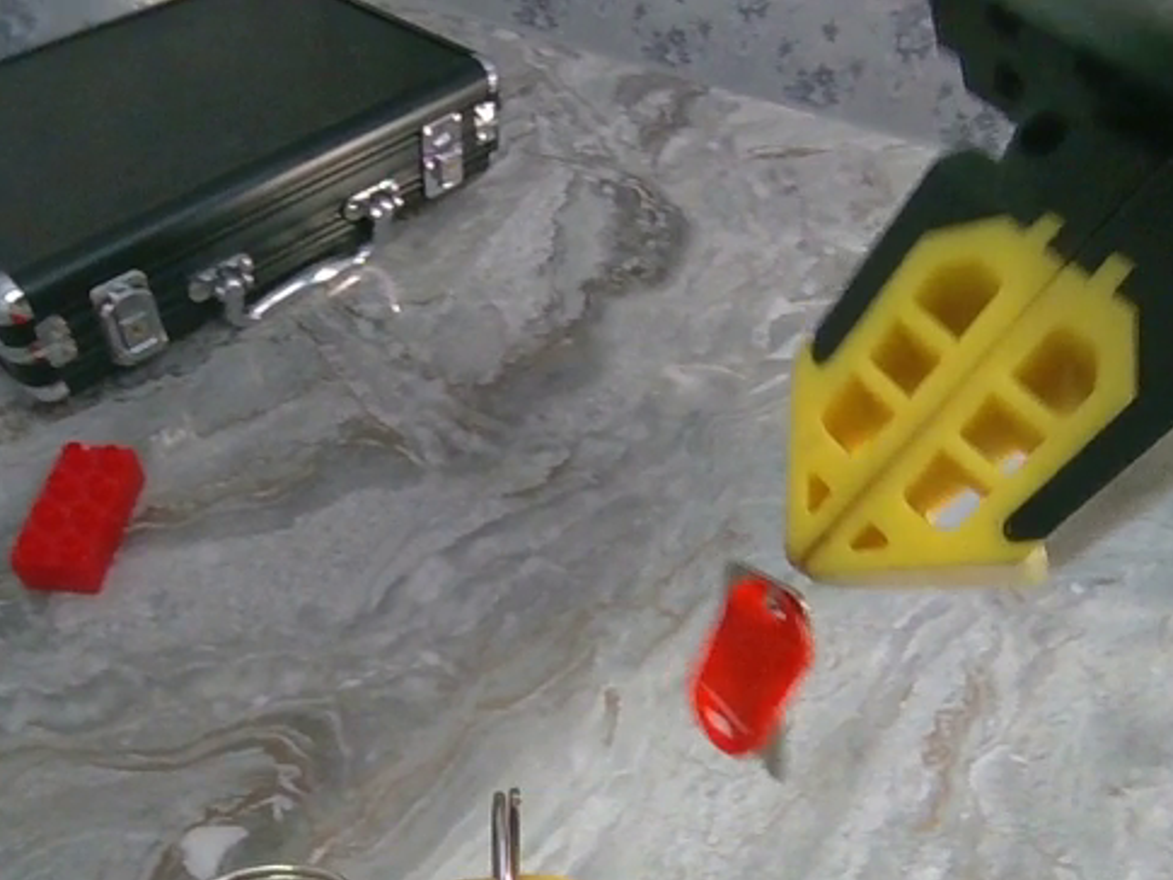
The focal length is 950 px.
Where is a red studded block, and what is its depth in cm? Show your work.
Pixel: (76, 525)
Opposite edges: (47, 590), (109, 446)
Span in the image = sqrt((109 - 47)**2 + (590 - 446)**2) = 157 px
True span ~ 6.7 cm
Depth = focal length * true span / span in the image = 950 * 6.7 / 157 = 40.5 cm
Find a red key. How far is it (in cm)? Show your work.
Pixel: (758, 653)
Opposite edges: (705, 648), (797, 685)
Span in the image = sqrt((797 - 705)**2 + (685 - 648)**2) = 99 px
True span ~ 1.9 cm
Depth = focal length * true span / span in the image = 950 * 1.9 / 99 = 18.2 cm
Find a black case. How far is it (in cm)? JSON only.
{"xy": [189, 163], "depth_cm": 44.6}
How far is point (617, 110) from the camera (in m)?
0.61
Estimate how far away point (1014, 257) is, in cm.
13.6
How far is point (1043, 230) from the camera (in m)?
0.13
